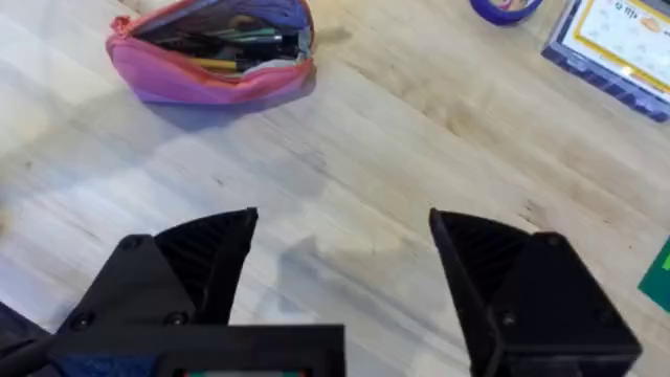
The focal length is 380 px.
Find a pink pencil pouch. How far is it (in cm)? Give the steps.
Position in the image: (163, 76)
Opposite edges: (108, 52), (311, 52)
Apparent span = 311 - 108 = 203 px
Actual span: about 21.7 cm
Depth = focal length * actual span / apparent span = 380 * 21.7 / 203 = 40.6 cm
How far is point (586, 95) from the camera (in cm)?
51.4
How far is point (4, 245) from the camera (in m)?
0.43
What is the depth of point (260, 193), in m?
0.46
